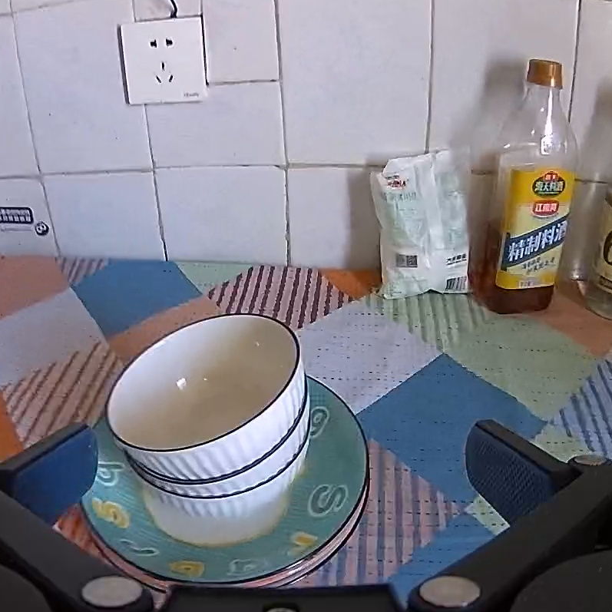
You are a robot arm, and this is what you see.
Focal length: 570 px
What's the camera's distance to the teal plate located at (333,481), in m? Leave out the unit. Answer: 0.354
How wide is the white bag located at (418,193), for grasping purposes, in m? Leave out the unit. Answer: 0.090
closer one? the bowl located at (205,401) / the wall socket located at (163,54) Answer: bowl
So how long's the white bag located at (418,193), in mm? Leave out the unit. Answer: 137
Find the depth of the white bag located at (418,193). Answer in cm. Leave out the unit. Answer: 54.5
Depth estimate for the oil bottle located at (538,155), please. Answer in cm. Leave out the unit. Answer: 47.8
